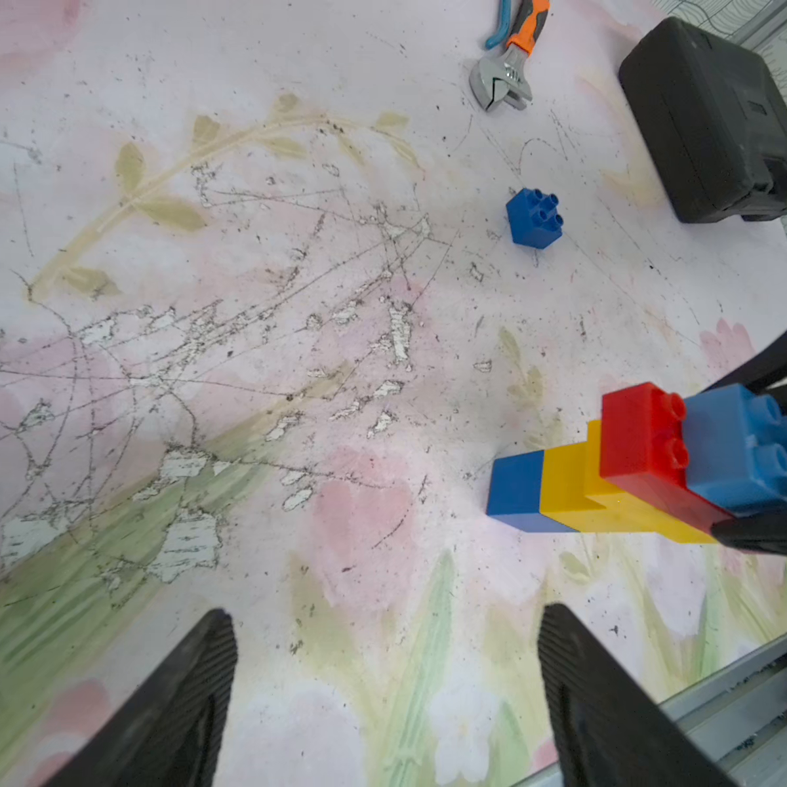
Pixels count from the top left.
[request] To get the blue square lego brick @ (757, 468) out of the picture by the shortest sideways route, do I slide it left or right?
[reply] right
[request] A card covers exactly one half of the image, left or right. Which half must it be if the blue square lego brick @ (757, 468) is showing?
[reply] left
